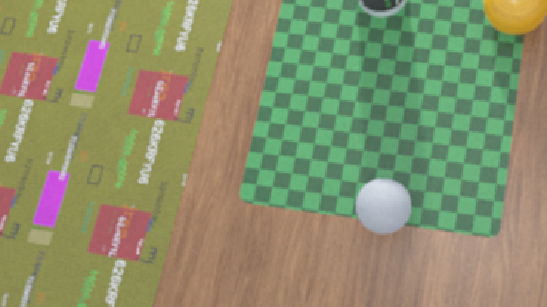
measured depth of the ball seen at 383,205	4.0 feet
camera range to pixel 540,11	4.1 feet
deeper of pixel 101,117 and pixel 491,2	pixel 101,117
